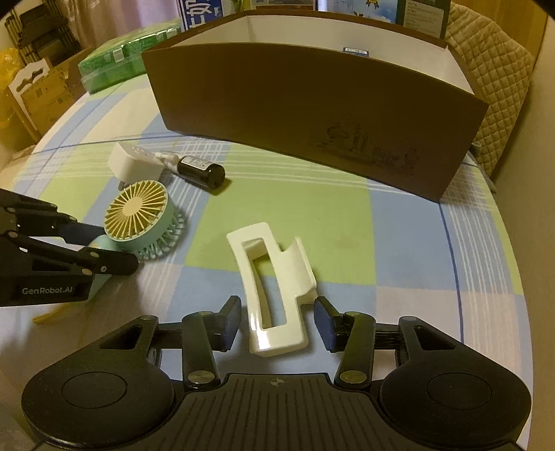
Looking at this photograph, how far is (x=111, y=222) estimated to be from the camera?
0.603 feet

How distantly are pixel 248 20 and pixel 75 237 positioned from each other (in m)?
0.434

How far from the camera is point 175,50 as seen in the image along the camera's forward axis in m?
0.193

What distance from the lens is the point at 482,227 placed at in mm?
203

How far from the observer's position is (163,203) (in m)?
0.190

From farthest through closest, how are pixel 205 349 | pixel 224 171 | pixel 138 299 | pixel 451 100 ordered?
pixel 224 171 → pixel 138 299 → pixel 451 100 → pixel 205 349

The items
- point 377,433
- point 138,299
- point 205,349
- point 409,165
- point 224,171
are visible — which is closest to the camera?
point 377,433

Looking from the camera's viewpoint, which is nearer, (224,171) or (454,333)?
(454,333)

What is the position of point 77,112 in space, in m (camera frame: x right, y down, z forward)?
(-0.449, -0.286, 0.401)

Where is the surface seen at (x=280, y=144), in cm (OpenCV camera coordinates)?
(0.4, -9.8, 25.4)

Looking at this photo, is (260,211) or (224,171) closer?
(260,211)

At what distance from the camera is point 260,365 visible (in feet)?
0.508

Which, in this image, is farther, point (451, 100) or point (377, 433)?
point (451, 100)

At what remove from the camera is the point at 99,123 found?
35.3 centimetres

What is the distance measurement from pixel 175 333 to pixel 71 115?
626 millimetres

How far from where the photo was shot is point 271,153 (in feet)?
0.873

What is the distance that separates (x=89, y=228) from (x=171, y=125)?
0.181 metres

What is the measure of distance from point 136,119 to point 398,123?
371 millimetres

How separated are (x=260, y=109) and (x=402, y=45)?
0.272m

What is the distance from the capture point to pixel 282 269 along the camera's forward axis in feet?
0.474

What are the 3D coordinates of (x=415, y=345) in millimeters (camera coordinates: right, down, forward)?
(43, 32, 67)

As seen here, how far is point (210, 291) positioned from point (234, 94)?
0.598ft

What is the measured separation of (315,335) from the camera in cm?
16.3
